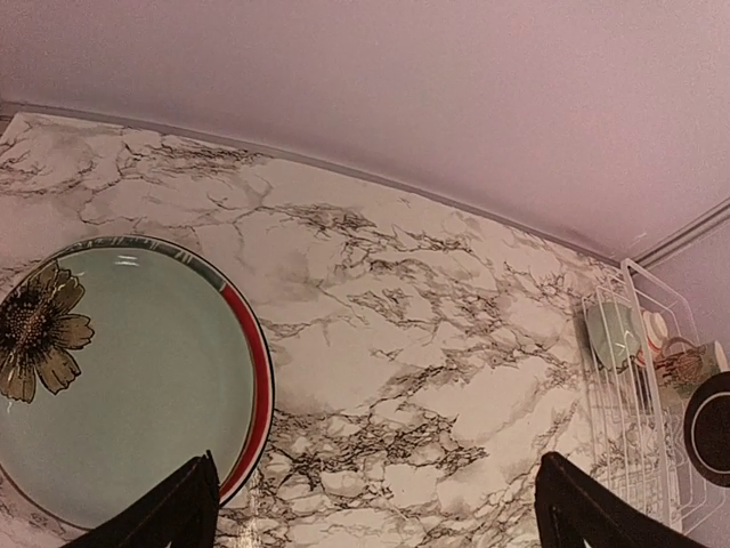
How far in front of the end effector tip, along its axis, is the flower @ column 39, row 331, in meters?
0.100 meters.

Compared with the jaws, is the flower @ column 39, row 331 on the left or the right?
Left.

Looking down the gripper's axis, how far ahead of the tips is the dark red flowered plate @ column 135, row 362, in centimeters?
12.5 centimeters.

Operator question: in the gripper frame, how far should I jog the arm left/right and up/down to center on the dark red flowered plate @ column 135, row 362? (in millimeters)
Left by 169 millimeters, down by 62 millimeters.

